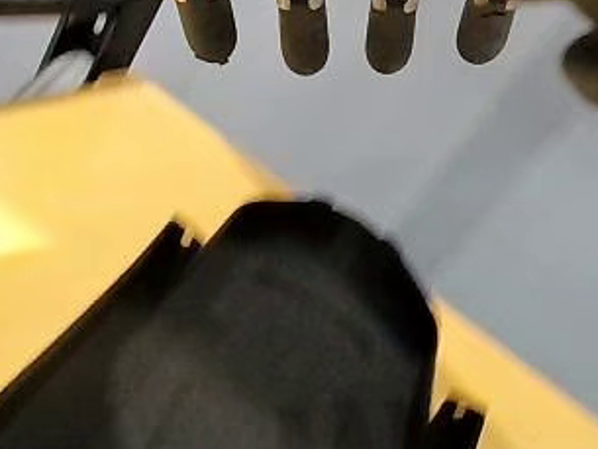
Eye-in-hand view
Could you work out the distance between the spot at (289, 24) and the spot at (104, 387)? [mm] Answer in a sentence.
Answer:
As the crow flies, the spot at (289, 24) to the spot at (104, 387) is 135 mm.
Distance of the spot at (104, 387) from camera < 100 mm?
Answer:
No.
How far is the spot at (99, 416) from the spot at (155, 391)? [mm] Answer in a sentence.
Answer:
The real-world distance between the spot at (99, 416) and the spot at (155, 391) is approximately 22 mm.
What distance is the spot at (289, 24) from the camera at? [mm] Answer in a sentence.
Answer:
The spot at (289, 24) has a depth from the camera of 168 mm.
the camera and the spot at (99, 416) less than 100 mm apart?
Answer:
No.
